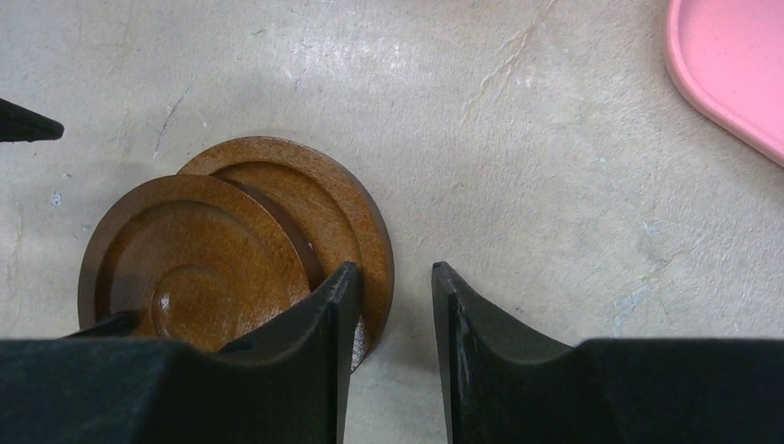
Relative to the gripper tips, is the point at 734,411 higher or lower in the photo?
Lower.
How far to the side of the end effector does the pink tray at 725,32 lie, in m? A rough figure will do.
0.11 m right.
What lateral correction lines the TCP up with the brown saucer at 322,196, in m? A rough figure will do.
0.03 m left.
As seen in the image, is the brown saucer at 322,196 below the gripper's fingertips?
No.
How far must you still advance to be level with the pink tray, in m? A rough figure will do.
0.05 m.
